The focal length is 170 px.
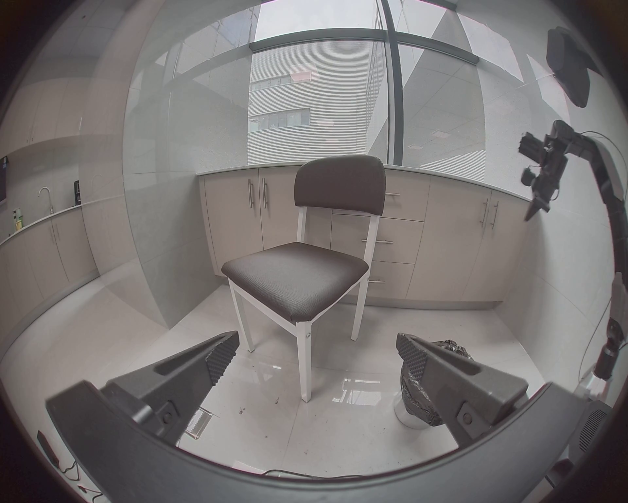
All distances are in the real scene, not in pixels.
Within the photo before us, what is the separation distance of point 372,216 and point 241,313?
59.9 centimetres

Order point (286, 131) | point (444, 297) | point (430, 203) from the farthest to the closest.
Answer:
point (286, 131)
point (444, 297)
point (430, 203)

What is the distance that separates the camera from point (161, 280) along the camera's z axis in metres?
0.665

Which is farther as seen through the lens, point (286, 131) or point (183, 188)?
point (286, 131)

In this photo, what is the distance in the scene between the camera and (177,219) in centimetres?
74.4

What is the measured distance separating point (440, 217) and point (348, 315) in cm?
71.4

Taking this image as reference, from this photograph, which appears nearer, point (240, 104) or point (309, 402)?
point (309, 402)

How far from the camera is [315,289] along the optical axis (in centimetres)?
40.0

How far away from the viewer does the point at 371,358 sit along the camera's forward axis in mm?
658

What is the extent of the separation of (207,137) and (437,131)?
5.136 ft

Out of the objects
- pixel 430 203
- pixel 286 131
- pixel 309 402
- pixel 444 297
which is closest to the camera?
pixel 309 402

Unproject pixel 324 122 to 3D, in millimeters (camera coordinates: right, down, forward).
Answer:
(75, -978, 1095)

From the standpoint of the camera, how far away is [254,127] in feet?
3.932

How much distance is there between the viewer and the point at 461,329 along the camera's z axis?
2.418 ft

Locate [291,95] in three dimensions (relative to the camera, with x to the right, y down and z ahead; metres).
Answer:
(-0.180, -1.244, 1.050)

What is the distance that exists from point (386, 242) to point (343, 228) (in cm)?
22.0

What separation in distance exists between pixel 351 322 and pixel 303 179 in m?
0.761

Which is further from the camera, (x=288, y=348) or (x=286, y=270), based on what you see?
(x=288, y=348)

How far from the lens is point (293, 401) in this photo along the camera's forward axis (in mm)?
480

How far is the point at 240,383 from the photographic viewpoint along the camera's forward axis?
0.525 m

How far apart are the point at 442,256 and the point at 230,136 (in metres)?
1.582

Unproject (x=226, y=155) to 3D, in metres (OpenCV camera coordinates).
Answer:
(-0.634, -0.691, 1.033)

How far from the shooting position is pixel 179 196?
730mm
